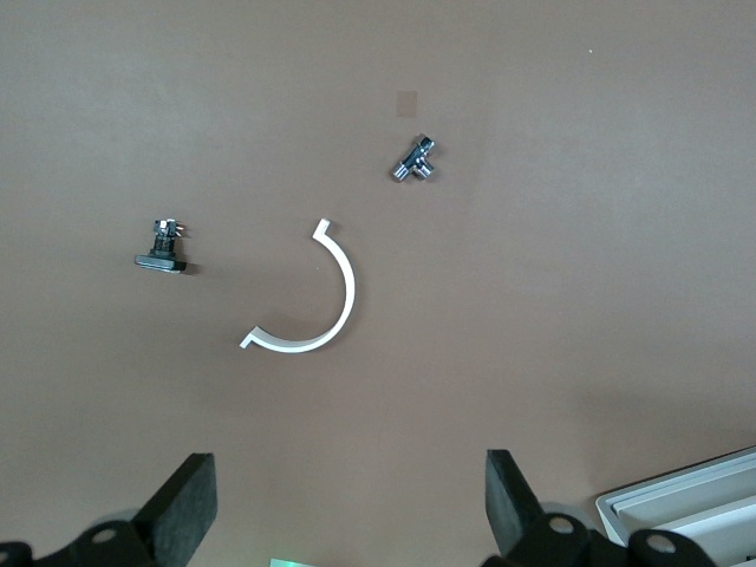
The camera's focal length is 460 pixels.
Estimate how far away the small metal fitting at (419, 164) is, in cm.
55.5
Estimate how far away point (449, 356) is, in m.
0.59
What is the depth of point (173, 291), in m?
0.59
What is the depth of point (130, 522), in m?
0.11
